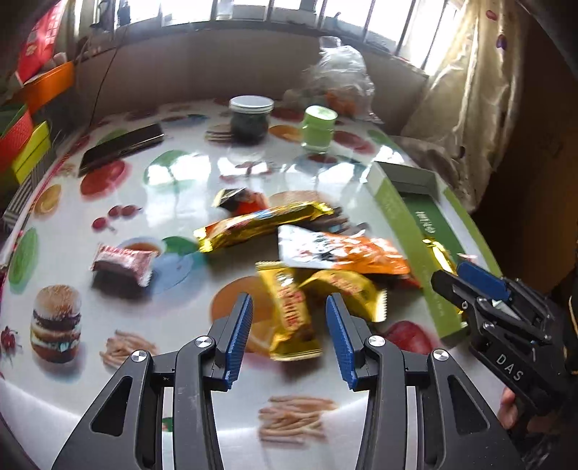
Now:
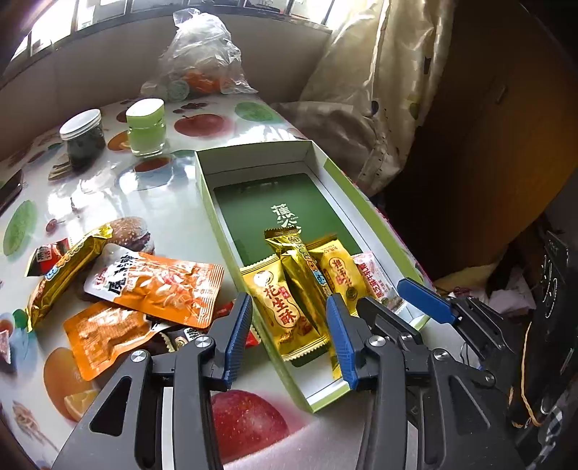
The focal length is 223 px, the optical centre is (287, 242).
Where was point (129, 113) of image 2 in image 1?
[310, 113]
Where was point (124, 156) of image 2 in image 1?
[292, 145]
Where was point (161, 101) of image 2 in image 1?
[333, 112]
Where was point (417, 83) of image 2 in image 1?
[495, 135]
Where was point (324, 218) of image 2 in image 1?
[444, 227]
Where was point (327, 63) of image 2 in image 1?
[425, 106]
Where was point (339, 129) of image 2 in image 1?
[433, 166]
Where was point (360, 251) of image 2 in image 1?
[464, 253]
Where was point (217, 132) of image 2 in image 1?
[363, 149]
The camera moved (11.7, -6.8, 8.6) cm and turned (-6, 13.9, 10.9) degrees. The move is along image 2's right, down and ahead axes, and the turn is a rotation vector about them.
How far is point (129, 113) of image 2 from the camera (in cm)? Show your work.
Same point in image 1: (310, 113)
Lens distortion: too large to triangulate
Depth ≈ 18.4 cm
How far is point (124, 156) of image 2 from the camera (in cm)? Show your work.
Same point in image 1: (292, 145)
Lens distortion: too large to triangulate
Depth ≈ 22.4 cm
